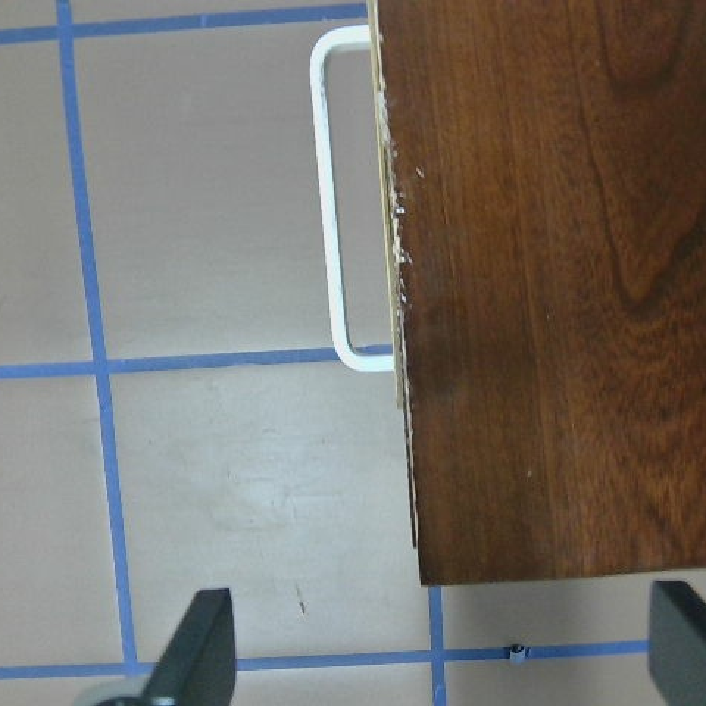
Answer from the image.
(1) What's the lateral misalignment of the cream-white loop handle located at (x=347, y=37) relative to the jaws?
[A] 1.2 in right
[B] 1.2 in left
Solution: B
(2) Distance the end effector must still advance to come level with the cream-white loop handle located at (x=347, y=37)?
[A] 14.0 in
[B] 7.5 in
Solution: B
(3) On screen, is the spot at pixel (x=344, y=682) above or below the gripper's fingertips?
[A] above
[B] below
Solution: B
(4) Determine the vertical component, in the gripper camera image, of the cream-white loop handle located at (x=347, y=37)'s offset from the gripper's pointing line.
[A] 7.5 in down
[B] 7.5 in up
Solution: B
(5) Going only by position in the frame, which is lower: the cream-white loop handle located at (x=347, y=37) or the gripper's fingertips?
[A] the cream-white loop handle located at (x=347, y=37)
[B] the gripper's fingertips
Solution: B
